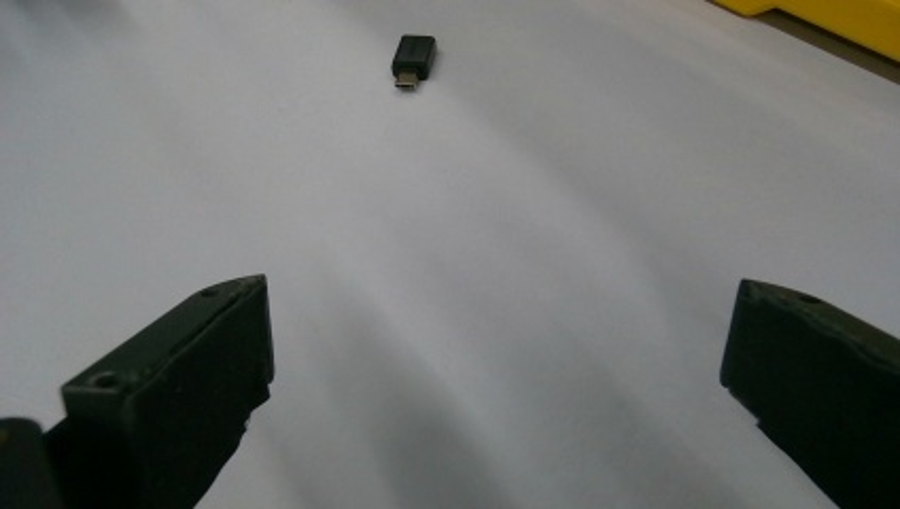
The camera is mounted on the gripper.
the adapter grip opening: 0.015 meters.
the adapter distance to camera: 0.180 meters.
